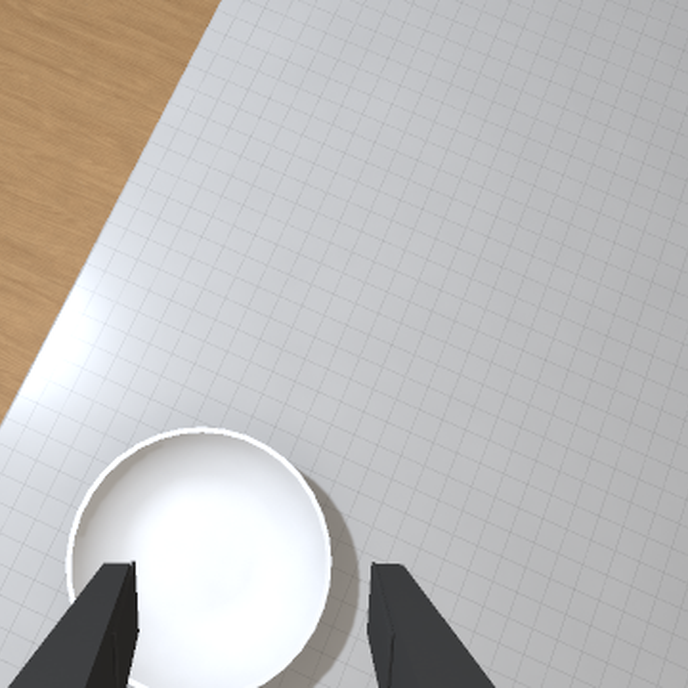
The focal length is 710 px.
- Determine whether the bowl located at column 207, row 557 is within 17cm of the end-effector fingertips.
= no
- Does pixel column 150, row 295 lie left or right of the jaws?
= left
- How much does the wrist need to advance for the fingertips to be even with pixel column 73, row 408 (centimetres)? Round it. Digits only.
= 30
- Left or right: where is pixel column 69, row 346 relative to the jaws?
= left
